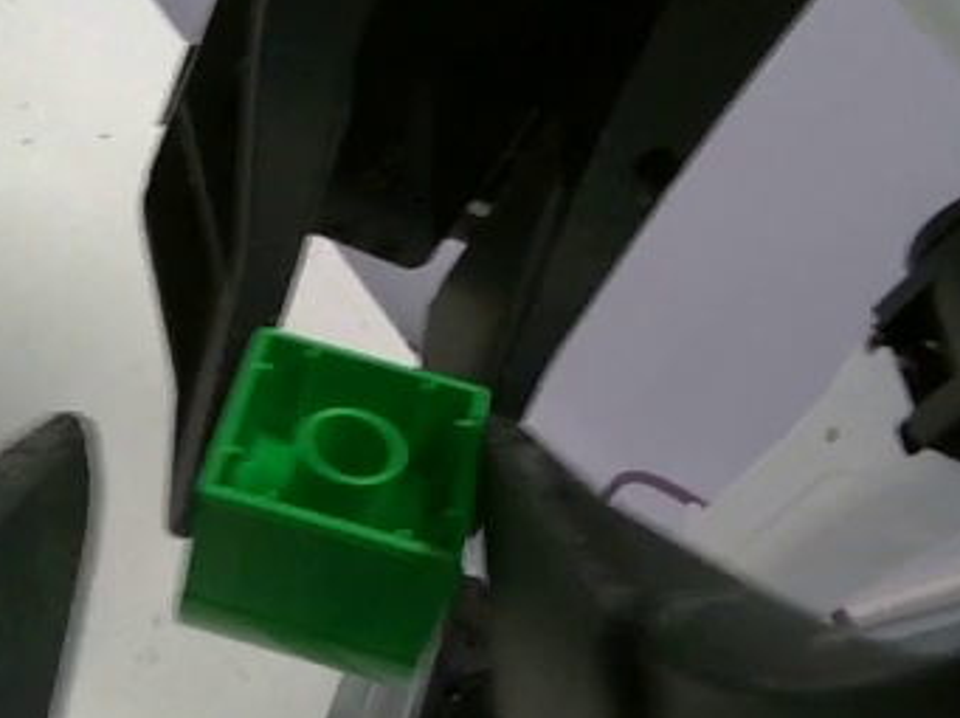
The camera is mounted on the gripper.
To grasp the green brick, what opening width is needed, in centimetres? approximately 3.2cm
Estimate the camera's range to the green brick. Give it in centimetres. approximately 13.3cm
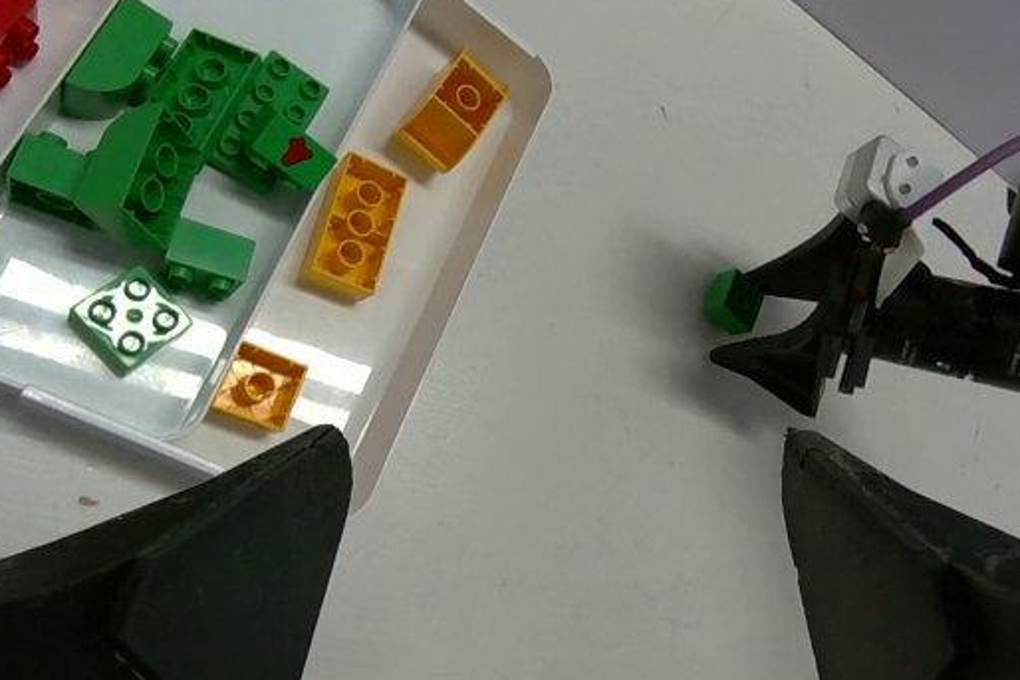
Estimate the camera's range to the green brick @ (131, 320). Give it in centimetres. approximately 31.1cm
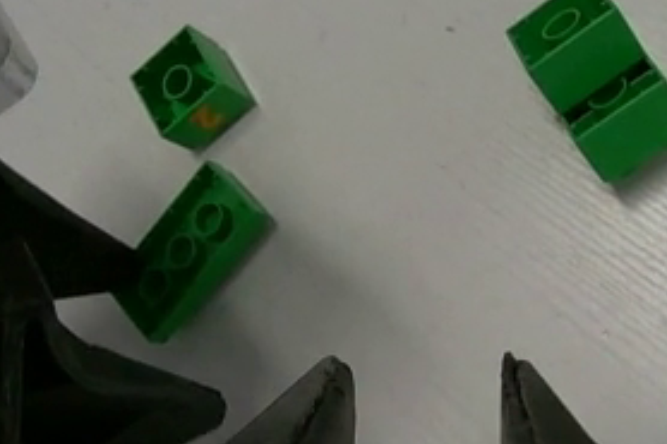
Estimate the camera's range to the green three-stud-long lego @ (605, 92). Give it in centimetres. approximately 28.3cm
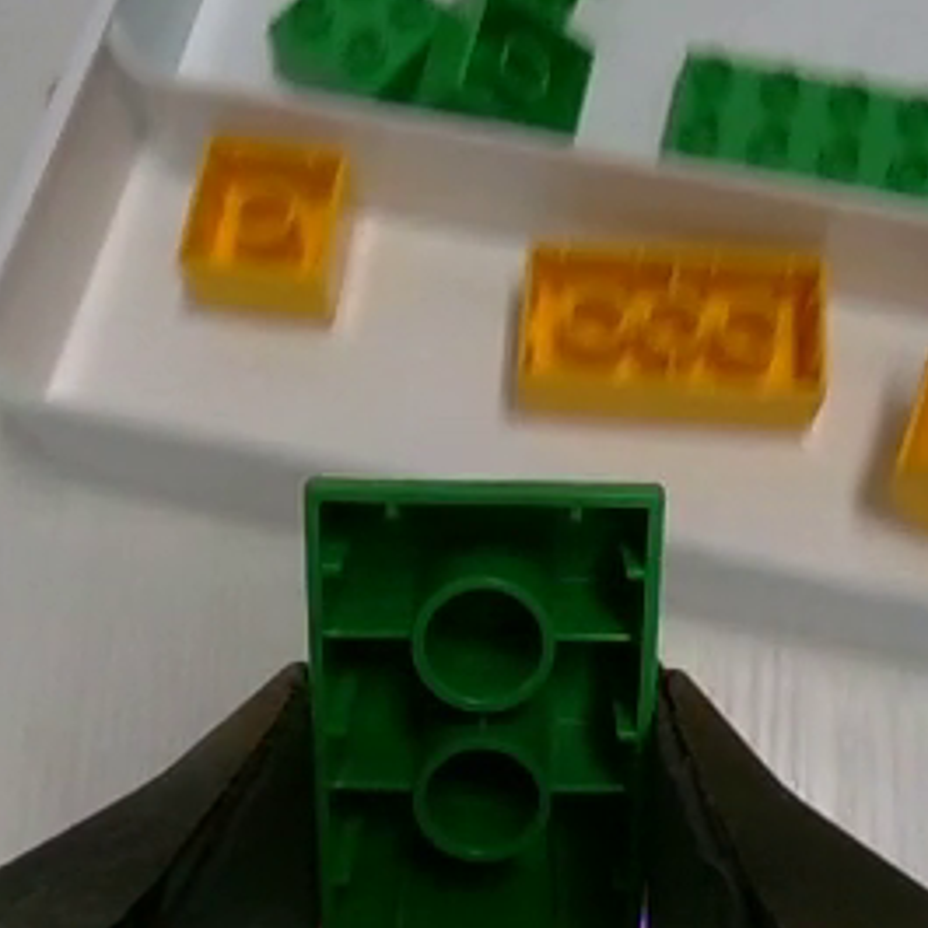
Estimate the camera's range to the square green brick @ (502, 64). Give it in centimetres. approximately 29.5cm
